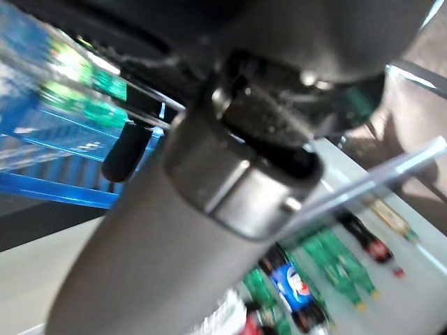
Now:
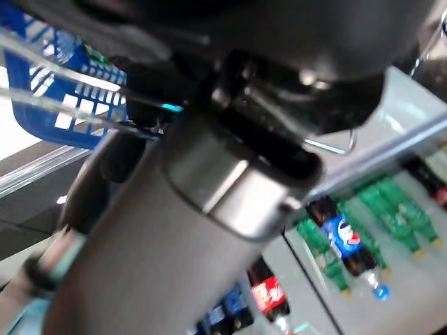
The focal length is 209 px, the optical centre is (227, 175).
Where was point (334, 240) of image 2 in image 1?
[283, 291]
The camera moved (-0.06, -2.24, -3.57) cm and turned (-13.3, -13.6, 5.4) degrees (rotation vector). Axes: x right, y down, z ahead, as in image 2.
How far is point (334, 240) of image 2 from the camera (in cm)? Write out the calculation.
Match in image 1: (283, 291)
Lens distortion: small
Without the rotation = (283, 291) rotated by (13.3, 13.6, -5.4) degrees = (341, 234)
Parallax in x = 341 - 334 = 7 px, too small to triangulate
Depth by eye ≈ 45.1 cm
